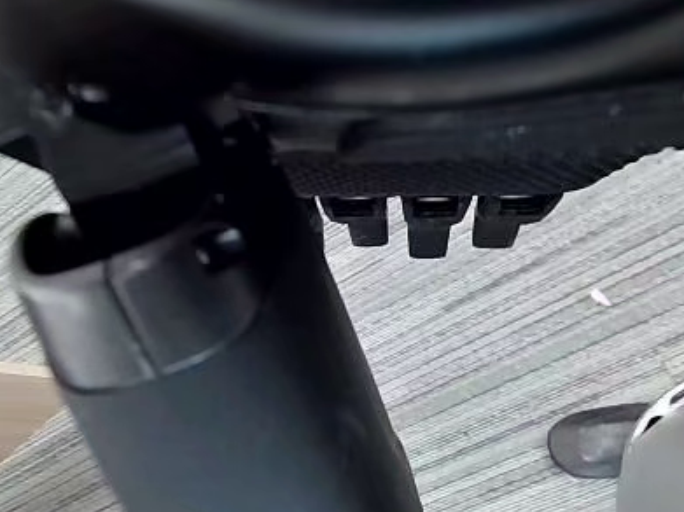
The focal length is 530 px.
In the actual world, the spot at pixel (672, 37) is how far from the spot at pixel (307, 343)? I need it in millimetres. A rough figure will do. Leave out the unit.
41
Could you figure out which of the spot at pixel (366, 100) and the spot at pixel (627, 331) is farther away?
spot at pixel (627, 331)
camera to the spot at pixel (672, 37) distance pls
I need it in millimetres. A rough figure will do. Leave out the unit.
45
Camera-to-spot at pixel (195, 228) range? I need it in millimetres. A rough figure will do. Leave out the unit.
47
what's the real distance the spot at pixel (366, 100) to the spot at pixel (648, 385)
I need it in millimetres. A rough figure will do. Leave out the unit.
588
i need the depth for the spot at pixel (307, 343)
I need it in millimetres. A rough figure will do. Leave out the unit.
53
If I drew a straight line from the spot at pixel (195, 228) to the spot at pixel (627, 331), how long would it be? I need it in millimetres. A rough figure will do. Leave out the unit.
592
Estimate how far from the lens the spot at pixel (663, 271) is. I need it in millimetres. A rough figure will do. Leave out the unit.
544
